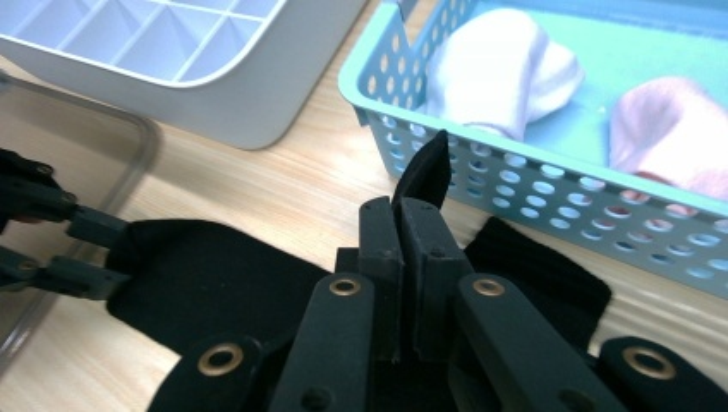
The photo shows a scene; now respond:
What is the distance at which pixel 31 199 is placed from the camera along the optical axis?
21.4 centimetres

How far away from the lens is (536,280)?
198 millimetres

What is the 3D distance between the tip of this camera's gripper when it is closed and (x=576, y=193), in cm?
9.3

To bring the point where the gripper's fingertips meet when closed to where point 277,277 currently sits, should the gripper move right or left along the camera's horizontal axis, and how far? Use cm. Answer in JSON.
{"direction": "left", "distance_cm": 6.1}

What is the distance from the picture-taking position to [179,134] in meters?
0.297

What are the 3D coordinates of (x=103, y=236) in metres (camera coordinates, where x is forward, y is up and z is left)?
(0.237, -0.020, 0.166)

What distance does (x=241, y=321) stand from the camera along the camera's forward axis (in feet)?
0.720

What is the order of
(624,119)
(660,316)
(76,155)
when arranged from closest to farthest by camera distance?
(660,316) < (624,119) < (76,155)

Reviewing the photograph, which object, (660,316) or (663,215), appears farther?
(660,316)

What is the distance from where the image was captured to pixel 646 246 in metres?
0.168

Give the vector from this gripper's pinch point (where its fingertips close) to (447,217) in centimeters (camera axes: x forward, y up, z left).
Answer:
(11.2, -0.1, -4.2)

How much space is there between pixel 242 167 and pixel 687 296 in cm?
27.3

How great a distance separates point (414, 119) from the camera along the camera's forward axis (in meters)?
0.159

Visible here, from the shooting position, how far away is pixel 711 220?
13.2 centimetres

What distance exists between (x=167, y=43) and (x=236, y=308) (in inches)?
8.36

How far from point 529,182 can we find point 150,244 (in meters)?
0.230

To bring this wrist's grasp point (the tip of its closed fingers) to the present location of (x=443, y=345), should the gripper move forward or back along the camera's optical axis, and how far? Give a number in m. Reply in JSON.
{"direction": "back", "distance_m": 0.031}

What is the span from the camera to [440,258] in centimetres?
7.8

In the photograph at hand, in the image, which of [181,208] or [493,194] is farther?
[181,208]

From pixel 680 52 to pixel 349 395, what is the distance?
12.08 inches

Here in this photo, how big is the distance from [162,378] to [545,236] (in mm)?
236

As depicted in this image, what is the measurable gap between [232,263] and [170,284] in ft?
0.138

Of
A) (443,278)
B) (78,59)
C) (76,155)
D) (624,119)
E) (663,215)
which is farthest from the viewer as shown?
(76,155)

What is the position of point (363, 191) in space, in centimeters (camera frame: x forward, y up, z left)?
(24.3, 0.9, 0.0)

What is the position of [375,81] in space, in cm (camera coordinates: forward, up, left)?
(19.1, 6.4, -0.6)

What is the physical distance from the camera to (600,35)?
256mm
